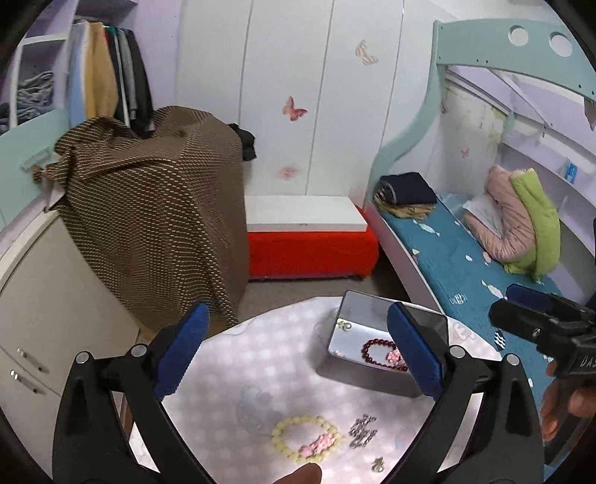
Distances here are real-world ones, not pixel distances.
What's the as-the-crow-flies distance from the spot at pixel (336, 125) to the spot at pixel (379, 331)?
Answer: 110.0 cm.
For this image, determine the depth of the spot at pixel (336, 125).
Answer: 110.2 cm.
Work out how far the spot at pixel (157, 303) is from the camera's viewpoint.
Answer: 63.5 cm.
So how far away from us is the spot at pixel (269, 275) in this picture?
Answer: 119.1 cm.
